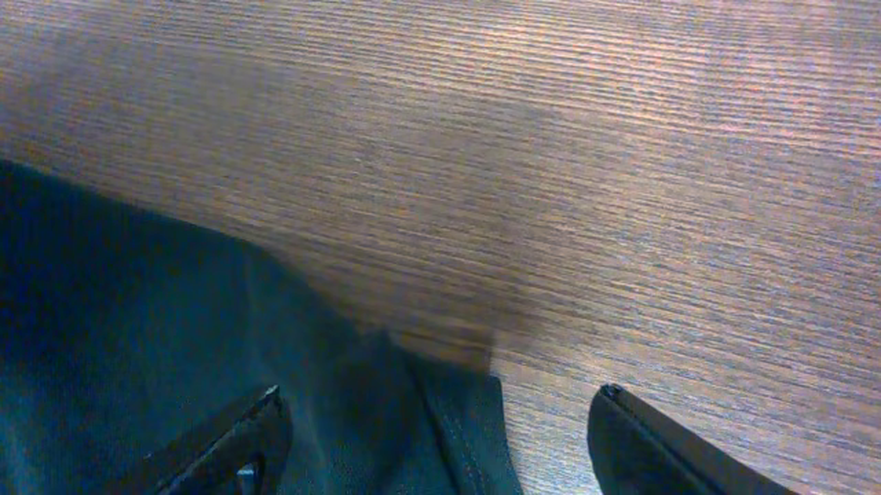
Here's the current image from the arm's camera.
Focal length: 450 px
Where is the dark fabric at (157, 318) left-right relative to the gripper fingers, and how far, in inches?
4.0 in to the left
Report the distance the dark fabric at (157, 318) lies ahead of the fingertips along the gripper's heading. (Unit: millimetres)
~63 mm
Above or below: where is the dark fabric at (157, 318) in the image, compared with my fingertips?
above
